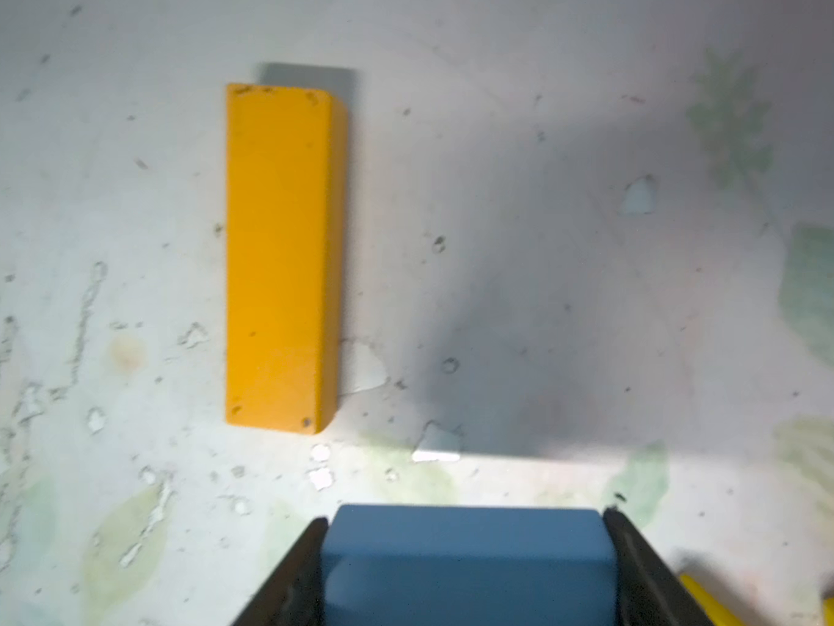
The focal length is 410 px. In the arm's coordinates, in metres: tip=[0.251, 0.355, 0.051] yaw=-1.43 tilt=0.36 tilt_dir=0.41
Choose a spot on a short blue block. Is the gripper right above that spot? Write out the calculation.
Short blue block: at (468, 576)
Spot straight below the gripper: (455, 527)
Gap right in the picture ≈ 0.005 m
Gap up in the picture ≈ 0.005 m (as if seen from straight overhead; perspective puts the point's pixel below the landing spot)
Picture right, in the arm's axes = (cos(yaw), sin(yaw)) = (cos(-1.43), sin(-1.43)) = (0.140, -0.990)
Picture up, in the arm's axes = (-sin(yaw), cos(yaw)) = (0.990, 0.140)
Move = gap right · picture right + gap up · picture up = 0.005 · (0.140, -0.990) + 0.005 · (0.990, 0.140) = (0.006, -0.004) m
Target = tip + move = (0.251, 0.355) + (0.006, -0.004) = (0.257, 0.351) m
Distance to move = √(0.006² + (-0.004)²) = 0.007 m
Lined up (within 0.02 m)? 0.007 < 0.02, so yes
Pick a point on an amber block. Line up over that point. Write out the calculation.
Amber block: at (279, 252)
Spot straight below the gripper: (455, 527)
Gap right in the picture ≈ -0.051 m
Gap up in the picture ≈ 0.058 m
Picture right, in the arm's axes = (cos(yaw), sin(yaw)) = (cos(-1.43), sin(-1.43)) = (0.140, -0.990)
Picture up, in the arm's axes = (-sin(yaw), cos(yaw)) = (0.990, 0.140)
Move = gap right · picture right + gap up · picture up = -0.051 · (0.140, -0.990) + 0.058 · (0.990, 0.140) = (0.050, 0.059) m
Target = tip + move = (0.251, 0.355) + (0.050, 0.059) = (0.301, 0.414) m
Distance to move = √(0.050² + 0.059²) = 0.077 m
Lined up to begin with (within 0.02 m)? 0.077 ≥ 0.02, so no
